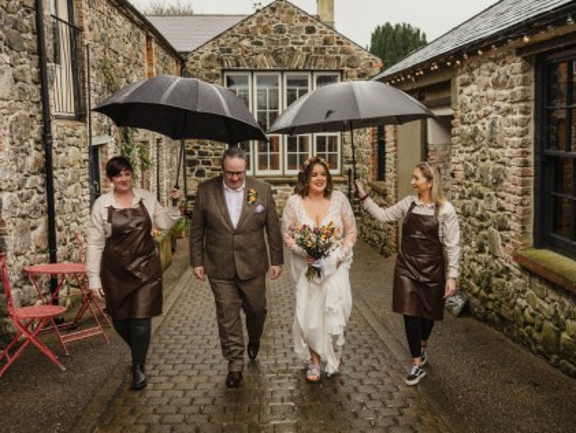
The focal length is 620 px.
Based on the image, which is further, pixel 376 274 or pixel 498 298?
pixel 376 274

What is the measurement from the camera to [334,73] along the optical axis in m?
16.5

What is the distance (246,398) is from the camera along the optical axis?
4.81 metres

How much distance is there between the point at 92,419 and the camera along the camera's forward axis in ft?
14.3

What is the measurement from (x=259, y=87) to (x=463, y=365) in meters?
12.1

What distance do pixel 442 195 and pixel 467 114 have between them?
8.88 feet

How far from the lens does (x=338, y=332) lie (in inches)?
201

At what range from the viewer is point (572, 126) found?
567 cm

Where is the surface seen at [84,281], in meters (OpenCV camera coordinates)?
(-2.36, 0.75, 7.14)

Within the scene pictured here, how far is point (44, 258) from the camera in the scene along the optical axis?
6760 mm

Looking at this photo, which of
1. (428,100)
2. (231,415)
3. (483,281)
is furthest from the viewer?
(428,100)

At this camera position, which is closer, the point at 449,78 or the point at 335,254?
the point at 335,254

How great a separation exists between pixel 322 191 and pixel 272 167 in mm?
11736

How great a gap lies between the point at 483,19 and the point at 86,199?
19.2 feet

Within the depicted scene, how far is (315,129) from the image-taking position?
585 cm

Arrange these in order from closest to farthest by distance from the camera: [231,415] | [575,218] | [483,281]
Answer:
[231,415] < [575,218] < [483,281]

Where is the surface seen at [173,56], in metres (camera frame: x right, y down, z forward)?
(-2.85, -3.95, 15.37)

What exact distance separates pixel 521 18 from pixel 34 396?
5.28m

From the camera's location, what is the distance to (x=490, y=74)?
6.81m

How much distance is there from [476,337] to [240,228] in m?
2.99

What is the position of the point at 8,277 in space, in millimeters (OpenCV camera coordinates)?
(-2643, 576, 5831)

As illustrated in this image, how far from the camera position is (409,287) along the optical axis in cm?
515
